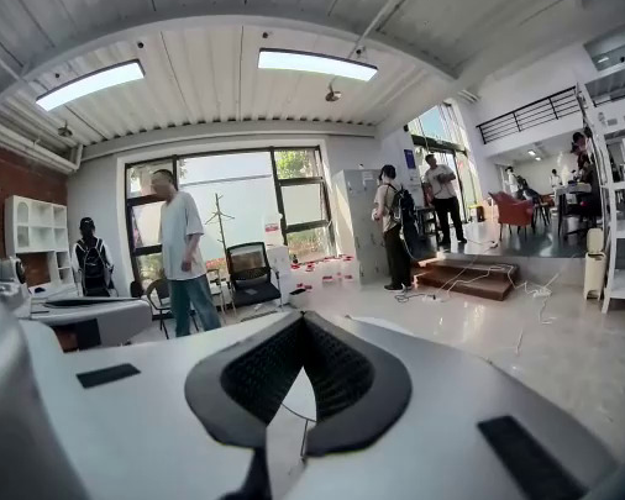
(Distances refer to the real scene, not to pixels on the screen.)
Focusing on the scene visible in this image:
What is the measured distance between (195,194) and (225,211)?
0.584 meters

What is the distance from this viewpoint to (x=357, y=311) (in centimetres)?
213.4

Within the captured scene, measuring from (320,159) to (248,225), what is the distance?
5.949 ft

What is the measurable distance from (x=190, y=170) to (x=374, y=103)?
3.298m

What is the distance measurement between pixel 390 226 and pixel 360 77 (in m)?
1.744

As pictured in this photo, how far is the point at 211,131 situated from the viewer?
225.3 cm

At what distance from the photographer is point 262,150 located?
294.8 cm

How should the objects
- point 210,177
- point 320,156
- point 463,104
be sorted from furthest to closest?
point 463,104 > point 320,156 > point 210,177

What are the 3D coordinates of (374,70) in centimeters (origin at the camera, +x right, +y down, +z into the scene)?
(64.9, -176.0, 131.3)

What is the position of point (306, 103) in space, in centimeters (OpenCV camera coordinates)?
(-7.1, -217.1, 225.9)

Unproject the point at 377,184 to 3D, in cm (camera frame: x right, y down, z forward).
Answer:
(106.6, -104.7, 282.3)

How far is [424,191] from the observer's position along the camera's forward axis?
3.957m

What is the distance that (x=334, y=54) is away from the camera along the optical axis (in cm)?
136.9

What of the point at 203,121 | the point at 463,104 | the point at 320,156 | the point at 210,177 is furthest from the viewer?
the point at 463,104

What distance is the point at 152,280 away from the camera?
260.1 cm

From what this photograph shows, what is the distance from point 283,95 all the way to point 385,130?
2.176 metres

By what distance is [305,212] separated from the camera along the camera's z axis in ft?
10.846

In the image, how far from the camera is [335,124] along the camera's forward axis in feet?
9.692

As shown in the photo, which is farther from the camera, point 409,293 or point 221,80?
point 409,293

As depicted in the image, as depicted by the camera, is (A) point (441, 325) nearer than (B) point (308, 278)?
Yes

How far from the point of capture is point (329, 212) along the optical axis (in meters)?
3.395

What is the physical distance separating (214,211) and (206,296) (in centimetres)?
171.6

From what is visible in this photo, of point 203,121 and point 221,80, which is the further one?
point 203,121
